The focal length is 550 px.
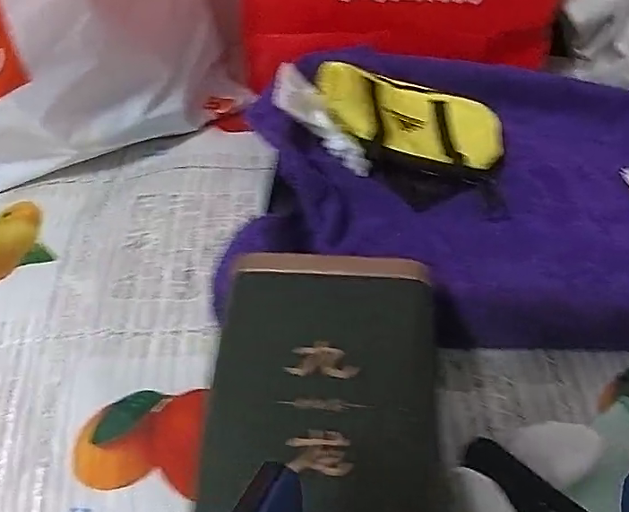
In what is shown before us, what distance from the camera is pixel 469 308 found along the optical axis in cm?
23.2

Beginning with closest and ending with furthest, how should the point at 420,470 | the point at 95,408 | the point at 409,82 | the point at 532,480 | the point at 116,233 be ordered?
the point at 420,470 → the point at 532,480 → the point at 95,408 → the point at 116,233 → the point at 409,82

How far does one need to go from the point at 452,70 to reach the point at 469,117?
0.201ft

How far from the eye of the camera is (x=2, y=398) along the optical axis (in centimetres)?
24.4

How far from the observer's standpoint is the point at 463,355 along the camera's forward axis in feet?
0.81

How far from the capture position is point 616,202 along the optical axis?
1.025ft

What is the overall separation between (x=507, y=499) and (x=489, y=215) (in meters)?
0.18

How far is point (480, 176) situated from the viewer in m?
0.31

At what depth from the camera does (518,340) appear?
0.800 ft

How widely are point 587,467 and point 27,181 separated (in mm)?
379

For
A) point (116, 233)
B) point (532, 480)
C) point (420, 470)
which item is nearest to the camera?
point (420, 470)

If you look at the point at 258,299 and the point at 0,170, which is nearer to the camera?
the point at 258,299

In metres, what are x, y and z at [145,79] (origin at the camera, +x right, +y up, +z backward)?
(-0.109, 0.109, -0.319)

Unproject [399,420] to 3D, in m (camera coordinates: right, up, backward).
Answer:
(0.025, -0.051, -0.164)

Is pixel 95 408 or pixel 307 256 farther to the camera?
pixel 95 408

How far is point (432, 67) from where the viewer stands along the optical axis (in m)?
0.36

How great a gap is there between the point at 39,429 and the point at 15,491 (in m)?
0.03

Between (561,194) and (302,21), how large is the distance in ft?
0.69

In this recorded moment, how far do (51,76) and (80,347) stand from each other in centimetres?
14.7

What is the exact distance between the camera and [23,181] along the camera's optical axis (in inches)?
13.46

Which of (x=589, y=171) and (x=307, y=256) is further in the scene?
(x=589, y=171)

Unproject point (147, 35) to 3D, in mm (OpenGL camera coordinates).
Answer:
(-106, 131, -303)

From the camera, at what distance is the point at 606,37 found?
0.37 m
